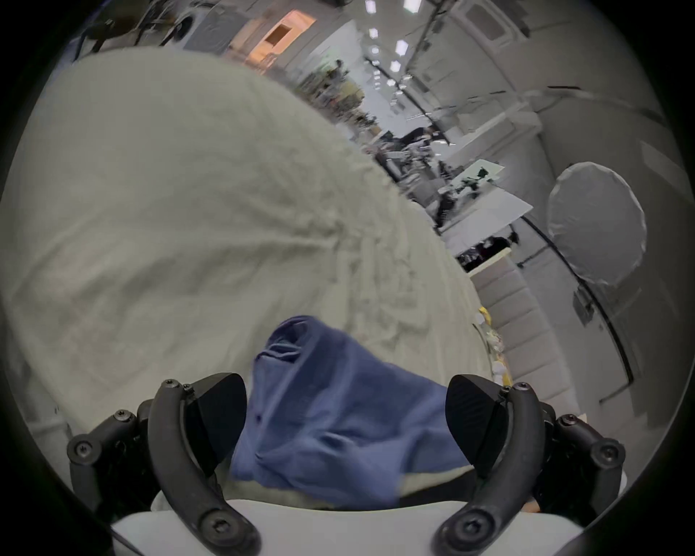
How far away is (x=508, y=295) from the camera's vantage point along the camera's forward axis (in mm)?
995

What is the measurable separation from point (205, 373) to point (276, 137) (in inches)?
13.54

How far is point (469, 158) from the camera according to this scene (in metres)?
4.450

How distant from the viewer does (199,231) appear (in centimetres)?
12.0

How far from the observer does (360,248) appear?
0.273 meters

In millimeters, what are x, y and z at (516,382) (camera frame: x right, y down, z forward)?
(822, 504, 699)

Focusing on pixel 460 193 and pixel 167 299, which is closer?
pixel 167 299

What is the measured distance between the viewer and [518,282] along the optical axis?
98.1cm

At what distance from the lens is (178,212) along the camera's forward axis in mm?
112

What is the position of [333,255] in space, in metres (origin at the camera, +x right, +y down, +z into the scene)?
(-0.016, -0.025, 0.219)

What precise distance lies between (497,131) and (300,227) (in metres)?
6.886

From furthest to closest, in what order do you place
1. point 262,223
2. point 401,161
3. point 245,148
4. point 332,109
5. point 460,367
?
point 332,109
point 401,161
point 460,367
point 245,148
point 262,223

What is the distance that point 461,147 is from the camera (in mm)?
4379

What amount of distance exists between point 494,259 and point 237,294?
1.561 metres

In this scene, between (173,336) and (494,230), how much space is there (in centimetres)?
329.4

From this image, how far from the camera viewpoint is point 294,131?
0.354 m

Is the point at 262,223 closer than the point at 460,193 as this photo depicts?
Yes

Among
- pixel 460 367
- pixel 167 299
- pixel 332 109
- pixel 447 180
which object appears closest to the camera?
pixel 167 299

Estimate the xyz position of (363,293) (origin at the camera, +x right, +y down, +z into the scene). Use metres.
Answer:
(0.017, 0.016, 0.223)

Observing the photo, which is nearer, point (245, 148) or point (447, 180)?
point (245, 148)

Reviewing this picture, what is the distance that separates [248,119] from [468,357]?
26.98 inches

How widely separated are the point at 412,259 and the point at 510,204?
3307 mm

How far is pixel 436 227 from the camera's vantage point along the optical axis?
2854mm
